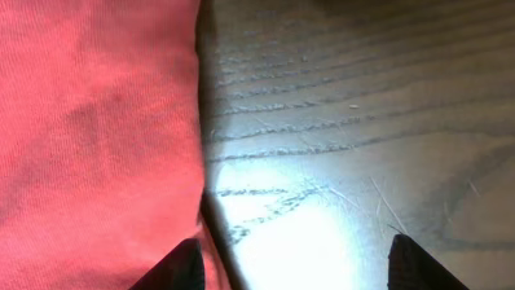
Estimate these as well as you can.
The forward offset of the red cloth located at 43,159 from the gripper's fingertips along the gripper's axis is 6 cm.
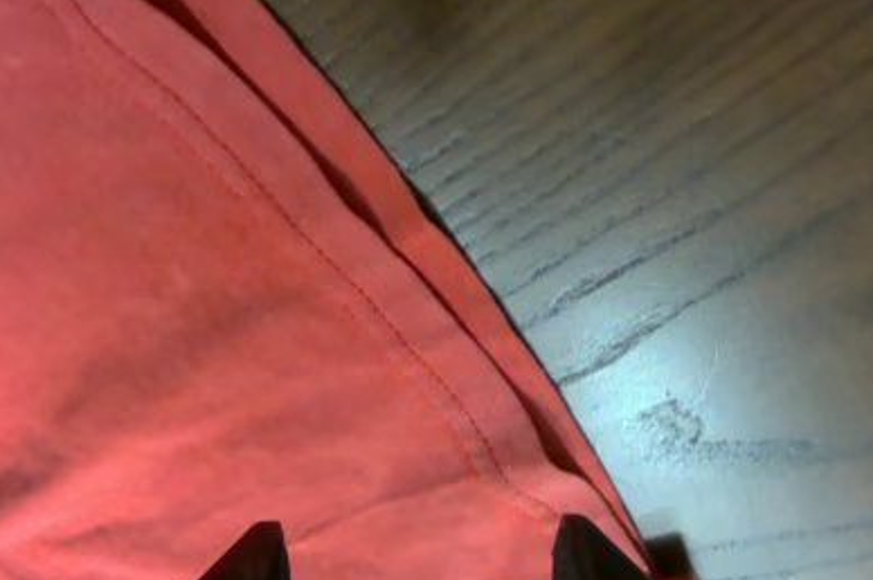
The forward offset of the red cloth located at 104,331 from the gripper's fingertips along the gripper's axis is 8 cm.
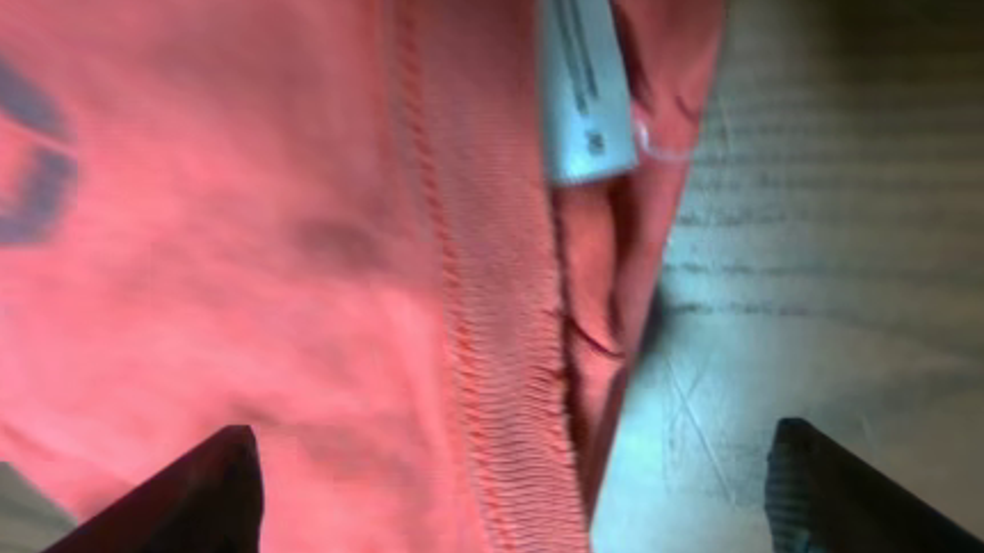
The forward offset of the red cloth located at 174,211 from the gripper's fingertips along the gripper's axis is 7 cm.
